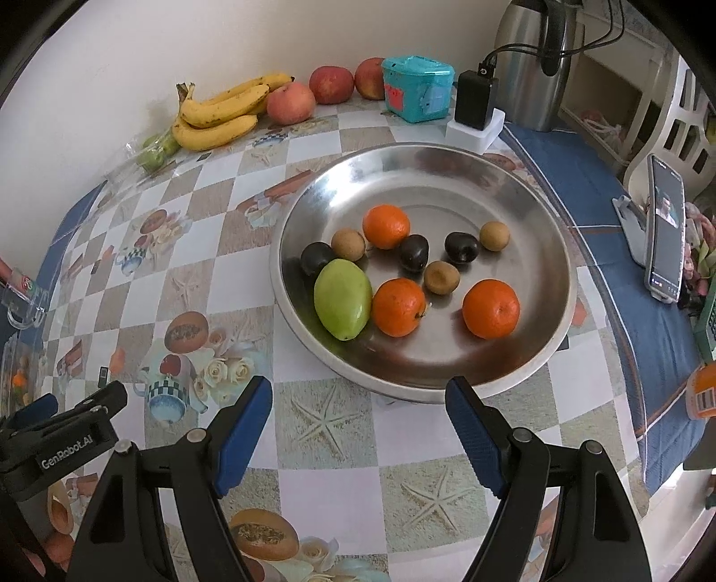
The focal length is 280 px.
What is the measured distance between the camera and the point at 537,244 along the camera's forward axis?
191 mm

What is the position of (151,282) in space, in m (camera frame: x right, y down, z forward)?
(-0.222, -0.027, 0.236)

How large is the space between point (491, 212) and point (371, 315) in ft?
0.509

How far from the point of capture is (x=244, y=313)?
0.677 feet

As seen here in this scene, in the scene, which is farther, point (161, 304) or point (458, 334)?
point (161, 304)

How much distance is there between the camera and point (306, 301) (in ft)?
0.606

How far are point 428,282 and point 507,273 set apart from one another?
2.94 inches

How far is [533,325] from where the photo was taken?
0.548ft

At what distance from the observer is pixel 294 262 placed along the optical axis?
0.650ft

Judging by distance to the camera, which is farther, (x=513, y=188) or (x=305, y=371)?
(x=513, y=188)

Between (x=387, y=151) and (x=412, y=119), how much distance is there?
128 mm

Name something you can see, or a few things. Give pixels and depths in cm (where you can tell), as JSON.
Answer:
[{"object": "green mango", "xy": [343, 298], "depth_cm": 16.6}, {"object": "teal box", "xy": [419, 87], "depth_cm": 24.9}, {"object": "white block", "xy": [467, 137], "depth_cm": 25.0}, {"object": "steel kettle", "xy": [533, 67]}, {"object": "steel bowl", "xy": [551, 215], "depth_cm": 17.9}, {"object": "stand", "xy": [632, 233]}]

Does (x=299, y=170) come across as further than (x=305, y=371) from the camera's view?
Yes

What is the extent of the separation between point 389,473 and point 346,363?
3.04 inches

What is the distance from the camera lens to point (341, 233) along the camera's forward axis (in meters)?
0.201

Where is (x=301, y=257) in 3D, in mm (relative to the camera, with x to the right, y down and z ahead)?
(-40, -37, 195)

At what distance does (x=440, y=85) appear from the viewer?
0.251 metres

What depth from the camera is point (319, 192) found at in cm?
22.3
